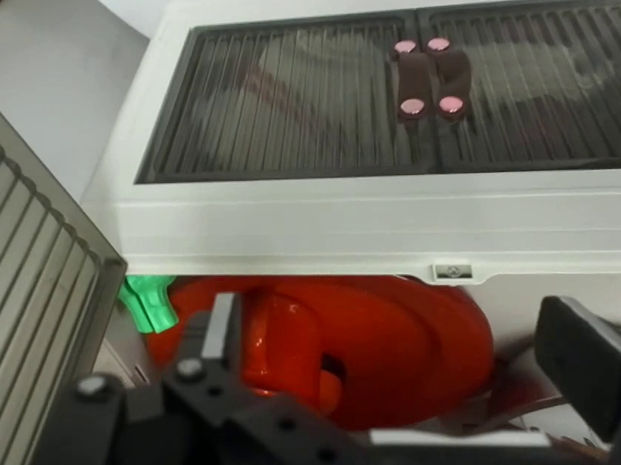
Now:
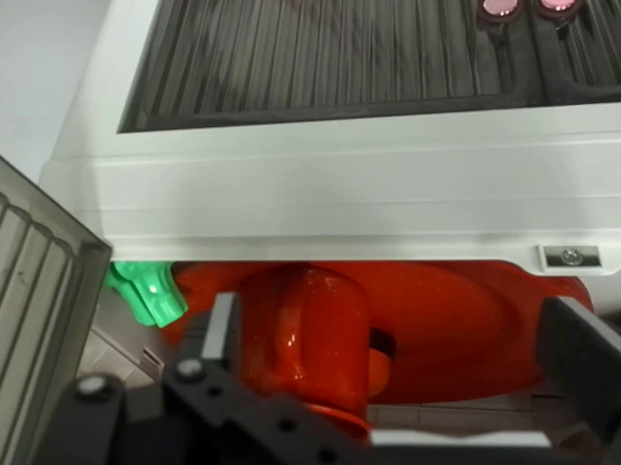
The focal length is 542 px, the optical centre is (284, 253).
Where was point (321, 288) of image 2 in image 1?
[283, 313]
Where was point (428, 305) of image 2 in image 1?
[368, 329]
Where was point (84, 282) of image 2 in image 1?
[105, 291]
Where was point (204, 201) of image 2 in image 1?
[199, 232]
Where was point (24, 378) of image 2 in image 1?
[59, 352]
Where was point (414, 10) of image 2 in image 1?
[355, 108]
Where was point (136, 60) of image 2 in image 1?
[149, 133]
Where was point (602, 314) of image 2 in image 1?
[504, 341]
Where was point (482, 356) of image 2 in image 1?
[414, 379]
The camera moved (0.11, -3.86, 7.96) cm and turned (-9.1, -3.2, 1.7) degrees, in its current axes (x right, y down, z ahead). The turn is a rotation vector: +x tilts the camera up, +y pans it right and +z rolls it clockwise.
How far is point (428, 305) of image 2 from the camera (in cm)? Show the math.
In image 1: (368, 329)
Lens distortion: small
Without the rotation = (368, 329) rotated by (9.1, 3.2, -1.7) degrees = (399, 240)
Shift in y = 240 - 305 = -65 px
Pixels from centre = 240 - 253 = -13 px
Depth = (focal length * move down - pixels from centre * move ahead) / shift = (542 * (-3.86) - (-13) * 7.96) / (-65) = (-2092.12 - (-103.48)) / (-65) = -1988.64 / (-65) = 30.6 cm
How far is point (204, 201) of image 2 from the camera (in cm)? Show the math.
In image 1: (199, 232)
Lens distortion: small
Without the rotation = (199, 232) rotated by (9.1, 3.2, -1.7) degrees = (227, 147)
Shift in y = 147 - 201 = -54 px
Pixels from centre = 147 - 253 = -106 px
Depth = (focal length * move down - pixels from centre * move ahead) / shift = (542 * (-3.86) - (-106) * 7.96) / (-54) = (-2092.12 - (-843.76)) / (-54) = -1248.36 / (-54) = 23.1 cm
